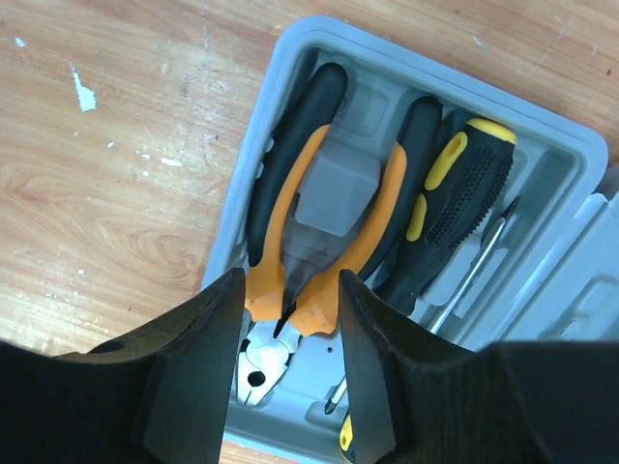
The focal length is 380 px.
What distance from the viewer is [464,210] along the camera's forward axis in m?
0.13

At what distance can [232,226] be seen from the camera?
5.70 inches

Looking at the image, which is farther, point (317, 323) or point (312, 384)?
point (312, 384)

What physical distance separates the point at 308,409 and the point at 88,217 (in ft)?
0.49

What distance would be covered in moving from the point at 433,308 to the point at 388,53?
0.11m

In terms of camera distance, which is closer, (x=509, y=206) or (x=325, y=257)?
(x=509, y=206)

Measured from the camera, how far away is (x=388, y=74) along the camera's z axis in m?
0.13

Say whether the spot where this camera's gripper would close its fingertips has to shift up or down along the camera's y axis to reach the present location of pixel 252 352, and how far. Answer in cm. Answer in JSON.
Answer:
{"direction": "down", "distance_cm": 3.7}

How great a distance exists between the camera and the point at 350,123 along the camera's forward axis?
0.14 metres

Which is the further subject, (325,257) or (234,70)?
(325,257)

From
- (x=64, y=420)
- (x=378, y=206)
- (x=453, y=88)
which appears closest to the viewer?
(x=64, y=420)

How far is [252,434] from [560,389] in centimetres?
19.9

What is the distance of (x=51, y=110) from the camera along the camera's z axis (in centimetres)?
15.3

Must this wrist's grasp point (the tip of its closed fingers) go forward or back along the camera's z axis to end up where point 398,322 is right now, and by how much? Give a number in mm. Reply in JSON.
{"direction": "back", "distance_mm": 57}

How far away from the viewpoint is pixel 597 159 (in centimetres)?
12.8

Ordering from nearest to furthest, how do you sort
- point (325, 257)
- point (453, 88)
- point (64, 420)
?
point (64, 420)
point (453, 88)
point (325, 257)

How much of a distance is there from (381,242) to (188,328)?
8.2 centimetres

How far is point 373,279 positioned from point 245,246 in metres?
0.06

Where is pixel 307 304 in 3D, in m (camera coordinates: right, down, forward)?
(0.000, 0.031, 0.157)

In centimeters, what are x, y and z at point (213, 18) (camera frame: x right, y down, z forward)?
(-3.4, -7.7, 13.7)

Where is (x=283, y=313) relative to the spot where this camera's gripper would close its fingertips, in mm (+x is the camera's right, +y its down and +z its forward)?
(-4, 17, 16)

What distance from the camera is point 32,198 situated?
0.560ft

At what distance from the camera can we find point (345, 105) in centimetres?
14.2

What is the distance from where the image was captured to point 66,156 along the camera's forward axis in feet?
0.53

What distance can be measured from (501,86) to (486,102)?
1.13 inches

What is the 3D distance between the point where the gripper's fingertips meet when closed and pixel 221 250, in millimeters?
30

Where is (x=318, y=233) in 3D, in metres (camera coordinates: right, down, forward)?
(0.005, 0.002, 0.163)
